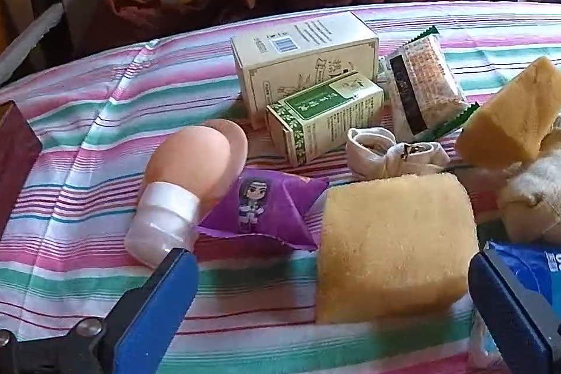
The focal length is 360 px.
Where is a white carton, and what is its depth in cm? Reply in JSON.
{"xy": [304, 63], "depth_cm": 22.9}
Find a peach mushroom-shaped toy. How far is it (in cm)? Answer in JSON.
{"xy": [193, 177], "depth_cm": 17.2}
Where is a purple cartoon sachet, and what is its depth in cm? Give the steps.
Location: (263, 206)
Endpoints: (260, 236), (269, 169)
Size in the image = √((269 − 260)² + (236 − 169)²) = 68 px
Real size ≈ 3.3 cm
Distance = focal length × real size / size in the image = 360 × 3.3 / 68 = 17.5 cm
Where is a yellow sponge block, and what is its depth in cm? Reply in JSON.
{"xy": [392, 245], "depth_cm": 14.0}
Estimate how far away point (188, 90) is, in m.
0.292
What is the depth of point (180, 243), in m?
0.156
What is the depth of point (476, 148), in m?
0.187
